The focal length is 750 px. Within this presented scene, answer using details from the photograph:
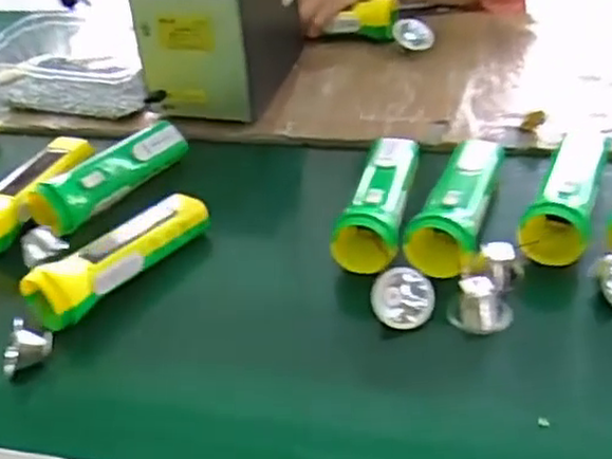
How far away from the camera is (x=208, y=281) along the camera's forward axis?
0.680 meters

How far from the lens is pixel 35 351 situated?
21.60 inches

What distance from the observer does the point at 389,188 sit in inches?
25.94

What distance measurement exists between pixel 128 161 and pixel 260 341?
213mm

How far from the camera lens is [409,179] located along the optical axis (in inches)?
26.52

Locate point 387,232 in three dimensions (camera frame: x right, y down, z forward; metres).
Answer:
(0.064, 0.002, 0.592)

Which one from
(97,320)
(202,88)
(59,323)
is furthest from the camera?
(202,88)

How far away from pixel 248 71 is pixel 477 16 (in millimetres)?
373

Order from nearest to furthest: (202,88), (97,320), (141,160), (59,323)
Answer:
1. (59,323)
2. (97,320)
3. (141,160)
4. (202,88)

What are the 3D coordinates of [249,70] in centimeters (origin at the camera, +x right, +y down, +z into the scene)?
(-5.7, -16.3, 76.6)

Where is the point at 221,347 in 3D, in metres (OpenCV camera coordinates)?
(-0.076, 0.106, 0.670)

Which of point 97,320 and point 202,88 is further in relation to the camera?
point 202,88

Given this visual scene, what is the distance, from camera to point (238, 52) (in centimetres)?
75.6

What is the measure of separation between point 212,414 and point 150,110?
36.2 cm

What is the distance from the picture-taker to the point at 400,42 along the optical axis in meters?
0.901

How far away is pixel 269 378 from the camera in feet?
2.185

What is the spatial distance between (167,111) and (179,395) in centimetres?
33.3

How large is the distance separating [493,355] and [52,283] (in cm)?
33.9

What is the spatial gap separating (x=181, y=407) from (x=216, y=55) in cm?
35.7

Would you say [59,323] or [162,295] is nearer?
[59,323]

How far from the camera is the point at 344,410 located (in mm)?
647

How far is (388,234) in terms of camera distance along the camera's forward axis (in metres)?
0.592

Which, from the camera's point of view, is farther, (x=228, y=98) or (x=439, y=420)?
(x=228, y=98)
